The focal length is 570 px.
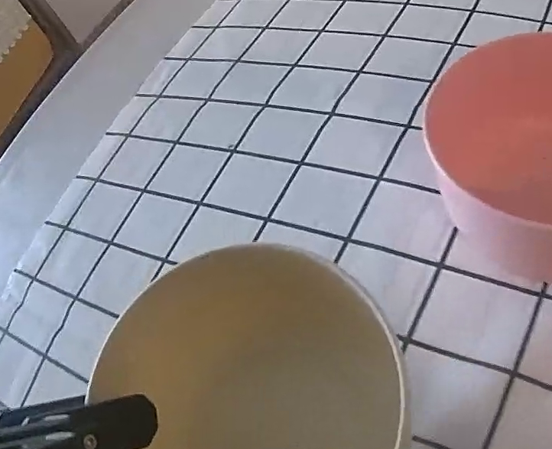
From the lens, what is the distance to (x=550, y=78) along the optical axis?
0.237 m

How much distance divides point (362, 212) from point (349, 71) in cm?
11.2

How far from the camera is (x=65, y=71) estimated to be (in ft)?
6.382

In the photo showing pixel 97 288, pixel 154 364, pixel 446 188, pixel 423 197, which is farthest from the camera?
pixel 97 288

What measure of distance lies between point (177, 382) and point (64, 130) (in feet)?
1.021

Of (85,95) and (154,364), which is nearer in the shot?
(154,364)

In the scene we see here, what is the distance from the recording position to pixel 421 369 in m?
0.221

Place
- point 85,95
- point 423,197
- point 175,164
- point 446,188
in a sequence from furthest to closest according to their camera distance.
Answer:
point 85,95 → point 175,164 → point 423,197 → point 446,188

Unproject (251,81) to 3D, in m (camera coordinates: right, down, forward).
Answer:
(-0.018, -0.095, 0.372)

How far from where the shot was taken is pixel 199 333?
18.8 cm

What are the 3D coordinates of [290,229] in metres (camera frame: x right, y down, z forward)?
(0.007, 0.002, 0.288)

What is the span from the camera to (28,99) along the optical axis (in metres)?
1.833

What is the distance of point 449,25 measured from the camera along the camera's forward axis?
34.2cm

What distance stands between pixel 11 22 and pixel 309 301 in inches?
75.30

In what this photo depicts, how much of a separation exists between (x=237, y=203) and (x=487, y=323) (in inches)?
5.90

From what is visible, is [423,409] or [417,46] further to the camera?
[417,46]

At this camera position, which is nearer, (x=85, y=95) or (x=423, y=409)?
(x=423, y=409)

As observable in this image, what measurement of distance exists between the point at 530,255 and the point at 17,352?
0.286m

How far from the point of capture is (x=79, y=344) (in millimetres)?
298

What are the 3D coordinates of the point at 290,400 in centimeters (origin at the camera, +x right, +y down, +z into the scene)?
(0.4, 5.6, 17.8)

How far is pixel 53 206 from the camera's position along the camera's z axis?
14.97 inches

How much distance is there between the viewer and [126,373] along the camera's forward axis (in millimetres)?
180

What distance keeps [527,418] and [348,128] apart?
0.185 meters
